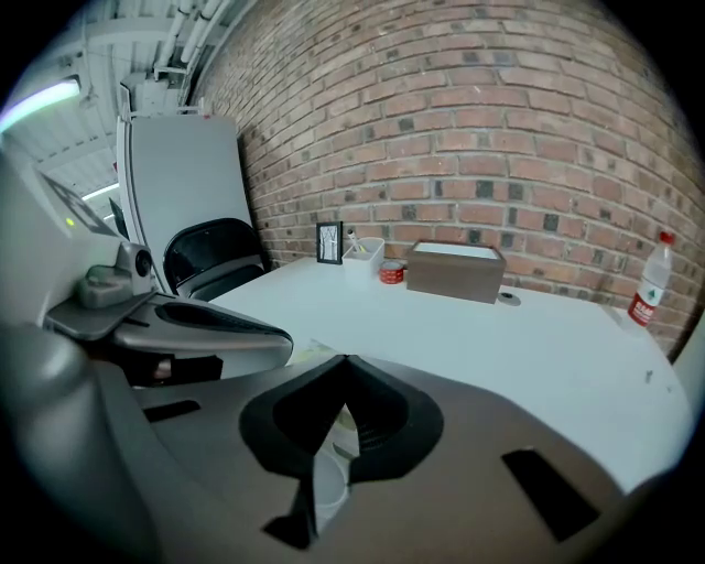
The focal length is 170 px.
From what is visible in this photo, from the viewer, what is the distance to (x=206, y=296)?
1.869ft

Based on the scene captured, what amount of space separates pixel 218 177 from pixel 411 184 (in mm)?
803

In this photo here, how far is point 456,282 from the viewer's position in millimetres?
315

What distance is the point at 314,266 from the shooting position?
0.61 m

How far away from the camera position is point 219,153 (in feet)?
1.75

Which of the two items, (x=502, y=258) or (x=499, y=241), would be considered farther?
(x=499, y=241)

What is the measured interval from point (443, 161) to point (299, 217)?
1.827ft

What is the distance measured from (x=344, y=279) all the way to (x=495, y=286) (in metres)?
0.37

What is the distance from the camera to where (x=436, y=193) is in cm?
36.7

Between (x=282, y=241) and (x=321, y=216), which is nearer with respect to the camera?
(x=321, y=216)

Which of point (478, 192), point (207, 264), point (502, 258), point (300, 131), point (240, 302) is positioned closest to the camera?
point (502, 258)

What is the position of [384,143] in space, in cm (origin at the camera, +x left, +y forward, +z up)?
(-9.3, 37.4, 36.6)

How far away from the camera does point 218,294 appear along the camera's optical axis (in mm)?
615

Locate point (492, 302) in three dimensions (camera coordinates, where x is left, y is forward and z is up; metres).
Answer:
(-0.297, 0.285, -0.050)

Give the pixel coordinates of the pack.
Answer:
(314, 350)

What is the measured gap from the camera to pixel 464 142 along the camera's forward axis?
277 millimetres

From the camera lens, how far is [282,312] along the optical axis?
364mm

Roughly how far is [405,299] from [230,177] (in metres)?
0.90
